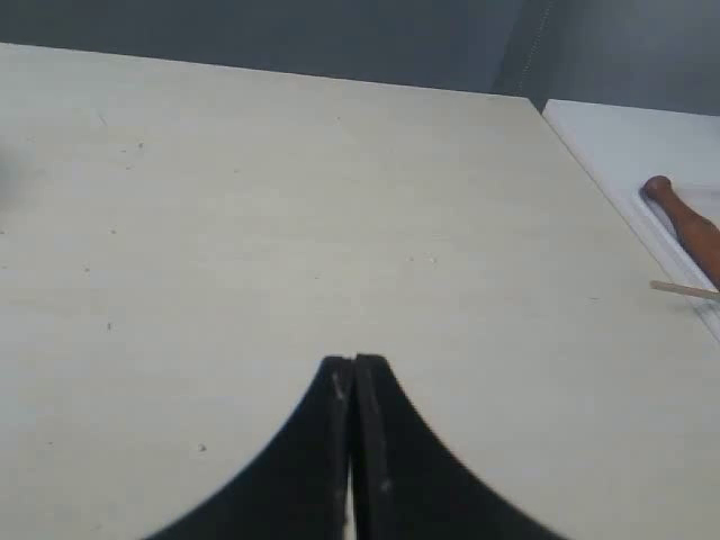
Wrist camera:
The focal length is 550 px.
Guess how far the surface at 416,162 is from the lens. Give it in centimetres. 54.2 cm
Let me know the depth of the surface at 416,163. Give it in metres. 0.540 m
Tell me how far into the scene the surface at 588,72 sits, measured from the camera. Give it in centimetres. 100.7 cm
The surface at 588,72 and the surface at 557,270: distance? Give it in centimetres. 69.6 cm
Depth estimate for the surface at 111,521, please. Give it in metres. 0.255 m
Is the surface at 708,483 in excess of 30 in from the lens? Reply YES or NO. NO
